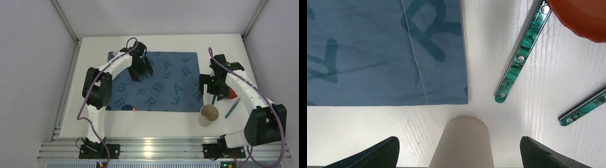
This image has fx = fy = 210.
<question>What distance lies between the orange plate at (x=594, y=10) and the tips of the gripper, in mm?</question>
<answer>The straight-line distance between the gripper tips and the orange plate at (x=594, y=10) is 151 millimeters.</answer>
